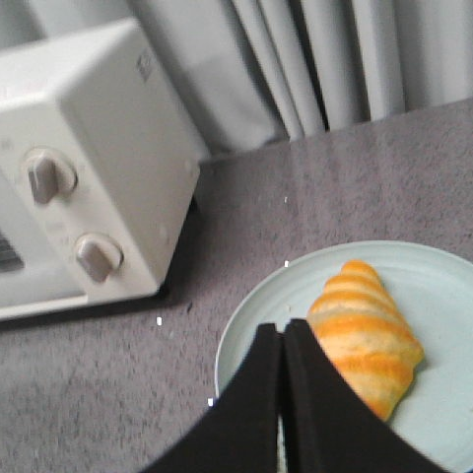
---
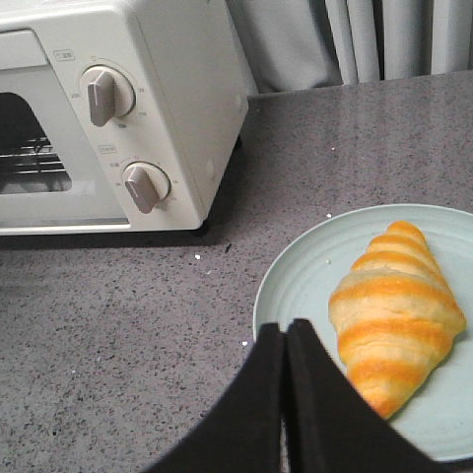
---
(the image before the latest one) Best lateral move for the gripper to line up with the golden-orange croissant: right.
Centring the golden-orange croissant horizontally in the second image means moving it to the left.
